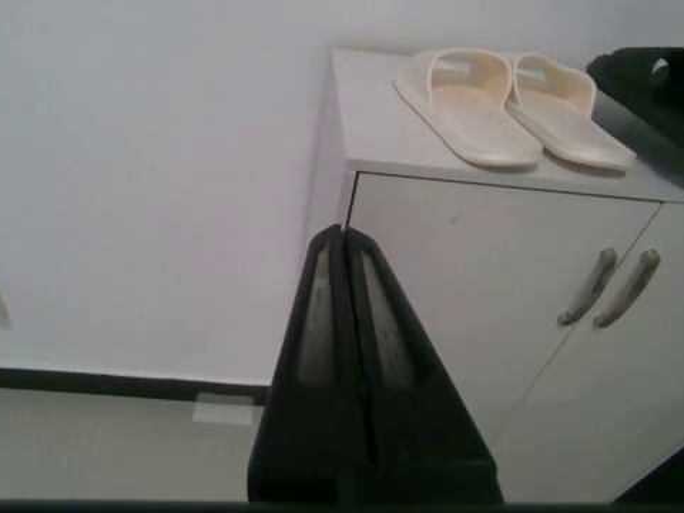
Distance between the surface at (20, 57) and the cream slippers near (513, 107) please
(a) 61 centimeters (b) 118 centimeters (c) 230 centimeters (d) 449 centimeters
a
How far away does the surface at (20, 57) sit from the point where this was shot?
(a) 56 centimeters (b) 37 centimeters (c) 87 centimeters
a
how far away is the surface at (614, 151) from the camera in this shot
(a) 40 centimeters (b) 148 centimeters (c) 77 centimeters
a
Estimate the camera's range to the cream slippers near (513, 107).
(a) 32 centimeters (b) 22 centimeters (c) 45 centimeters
c
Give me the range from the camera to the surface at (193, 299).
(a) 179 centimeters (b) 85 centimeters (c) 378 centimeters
b
